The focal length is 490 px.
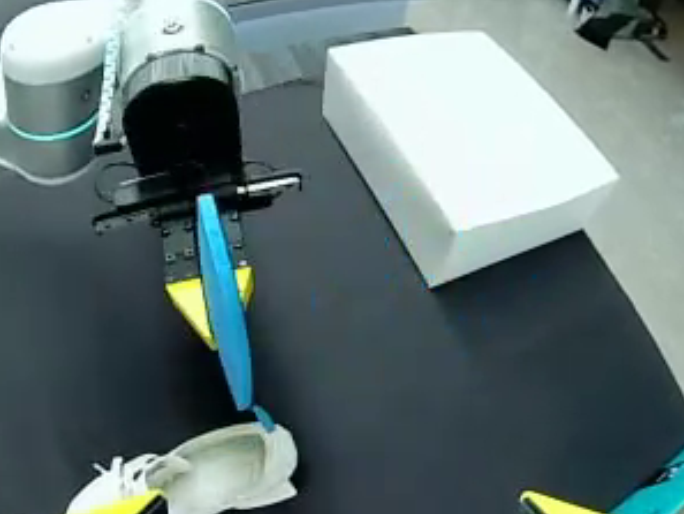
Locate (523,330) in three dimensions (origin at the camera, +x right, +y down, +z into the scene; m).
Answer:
(0.254, 0.098, 0.634)

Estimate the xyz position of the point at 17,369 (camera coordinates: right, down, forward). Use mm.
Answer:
(-449, 139, 545)

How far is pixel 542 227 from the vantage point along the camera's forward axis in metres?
0.634

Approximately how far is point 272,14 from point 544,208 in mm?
878

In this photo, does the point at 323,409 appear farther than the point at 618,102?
No

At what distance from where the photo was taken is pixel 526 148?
2.052 ft

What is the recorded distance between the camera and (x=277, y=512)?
487 mm

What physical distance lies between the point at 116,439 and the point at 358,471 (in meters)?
0.298

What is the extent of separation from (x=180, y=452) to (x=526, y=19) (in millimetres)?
3138

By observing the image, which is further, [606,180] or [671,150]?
[671,150]

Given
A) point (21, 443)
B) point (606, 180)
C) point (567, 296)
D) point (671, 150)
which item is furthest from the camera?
point (671, 150)

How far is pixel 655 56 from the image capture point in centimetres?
275.9

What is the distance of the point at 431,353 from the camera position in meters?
0.607

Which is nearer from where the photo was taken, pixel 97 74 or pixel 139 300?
pixel 97 74

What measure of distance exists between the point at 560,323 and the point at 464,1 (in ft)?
8.947

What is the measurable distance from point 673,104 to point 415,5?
67.56 inches

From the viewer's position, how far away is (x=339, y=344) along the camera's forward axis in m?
0.603

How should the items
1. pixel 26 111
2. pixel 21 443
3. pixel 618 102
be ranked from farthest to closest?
pixel 618 102 → pixel 21 443 → pixel 26 111

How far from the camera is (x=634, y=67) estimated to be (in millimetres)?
2592

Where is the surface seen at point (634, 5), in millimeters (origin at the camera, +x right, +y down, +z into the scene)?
(1993, -1837, 2597)

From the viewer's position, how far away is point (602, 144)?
2.095 metres

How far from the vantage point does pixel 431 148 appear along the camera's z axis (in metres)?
0.603

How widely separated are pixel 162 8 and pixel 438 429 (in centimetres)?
53.3
